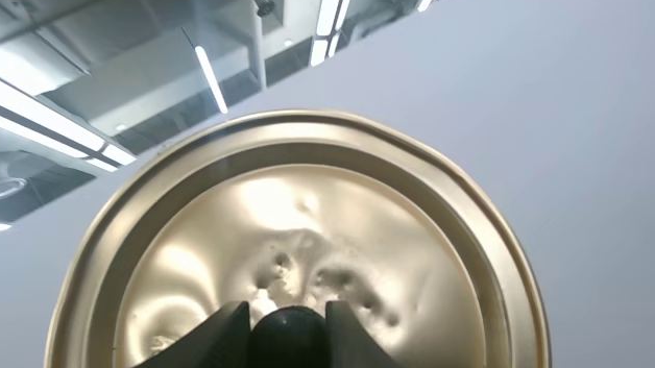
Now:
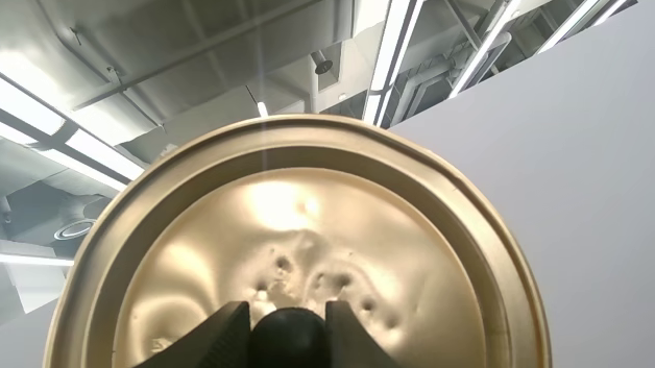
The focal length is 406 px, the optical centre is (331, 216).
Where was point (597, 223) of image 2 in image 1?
[526, 160]
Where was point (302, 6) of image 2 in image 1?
out of view
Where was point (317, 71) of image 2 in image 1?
[259, 13]
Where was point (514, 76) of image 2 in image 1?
[451, 10]
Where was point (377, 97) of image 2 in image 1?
[323, 42]
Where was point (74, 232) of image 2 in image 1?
out of view
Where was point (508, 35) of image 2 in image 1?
out of view
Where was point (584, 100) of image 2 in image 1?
[518, 36]
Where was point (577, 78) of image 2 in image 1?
[512, 13]
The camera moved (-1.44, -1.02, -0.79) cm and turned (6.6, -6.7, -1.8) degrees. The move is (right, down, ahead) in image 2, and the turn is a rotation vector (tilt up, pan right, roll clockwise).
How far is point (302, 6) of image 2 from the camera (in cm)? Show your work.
In image 1: out of view, so can't triangulate
Estimated depth ~ 178.8 cm
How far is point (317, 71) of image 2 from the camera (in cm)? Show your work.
In image 1: (259, 13)
Lens distortion: small
With the camera's turn undone = (259, 13) rotated by (-6.6, 6.7, 1.8) degrees = (315, 69)
Shift in x = 315 - 317 = -2 px, too small to triangulate
Estimated depth ~ 234.3 cm
